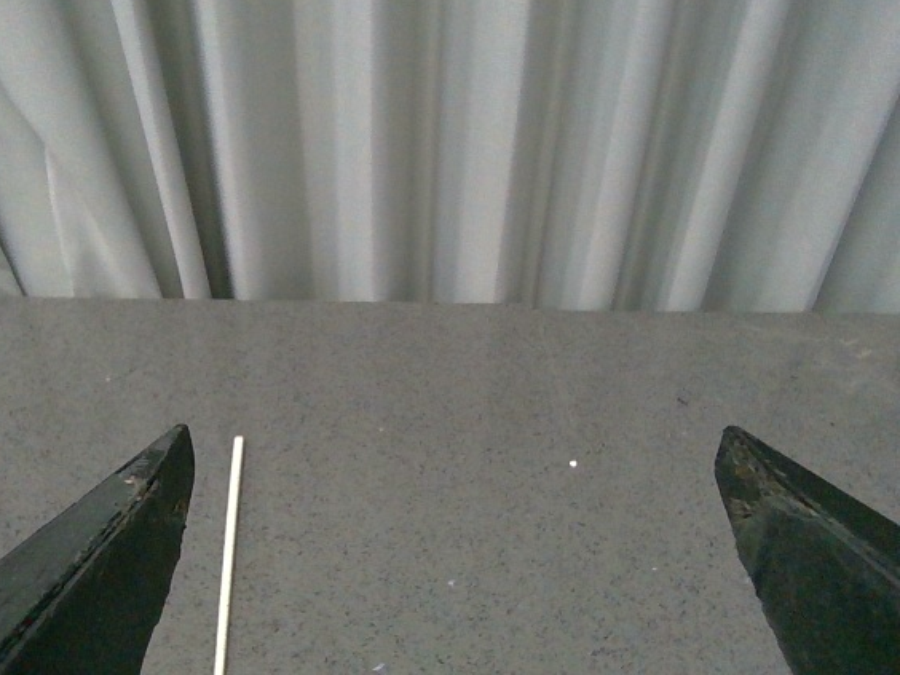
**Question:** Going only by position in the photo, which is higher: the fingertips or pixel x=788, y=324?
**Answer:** Pixel x=788, y=324

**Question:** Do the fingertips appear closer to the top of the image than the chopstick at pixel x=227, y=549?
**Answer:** Yes

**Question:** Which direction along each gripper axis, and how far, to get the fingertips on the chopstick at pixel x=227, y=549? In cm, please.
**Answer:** Left: 11.4 centimetres; down: 27.5 centimetres; forward: 19.7 centimetres

